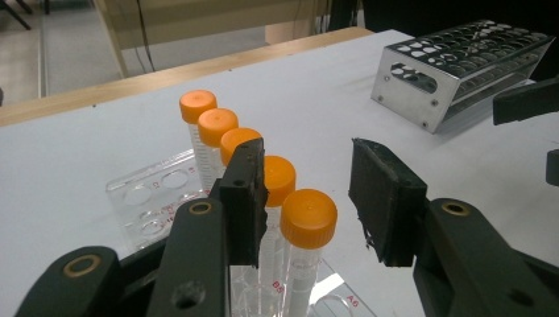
Please verify whether the lens is less than 40 cm from the rack @ (x=148, y=198). Answer in JSON. -> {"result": true}
What's the z-distance of the surface at (x=158, y=148) from the camera in centimetres? Answer in JSON. -> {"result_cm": 31.3}
Looking at this photo, what's the depth of the surface at (x=339, y=25) in centimetres? Answer in JSON. -> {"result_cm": 149.8}
What depth does the camera see the surface at (x=215, y=131) at in centimetres? Answer in JSON. -> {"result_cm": 14.3}
Does the surface at (x=390, y=25) fall at a range of less than 80 cm from the camera? Answer in JSON. -> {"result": false}
Compare the depth of the surface at (x=452, y=111) and the surface at (x=506, y=98). Which is farther? Answer in JSON. -> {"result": "surface at (x=452, y=111)"}
